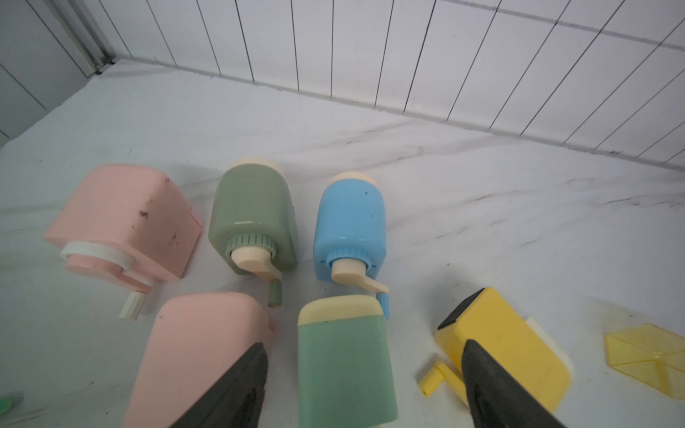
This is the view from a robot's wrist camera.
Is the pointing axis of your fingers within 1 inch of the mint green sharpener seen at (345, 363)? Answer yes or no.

no

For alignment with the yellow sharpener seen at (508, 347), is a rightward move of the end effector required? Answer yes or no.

yes

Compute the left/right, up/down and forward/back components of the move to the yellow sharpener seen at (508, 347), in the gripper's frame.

right: 11.0 centimetres; down: 6.9 centimetres; forward: 5.2 centimetres

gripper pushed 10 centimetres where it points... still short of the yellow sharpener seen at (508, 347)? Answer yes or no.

no

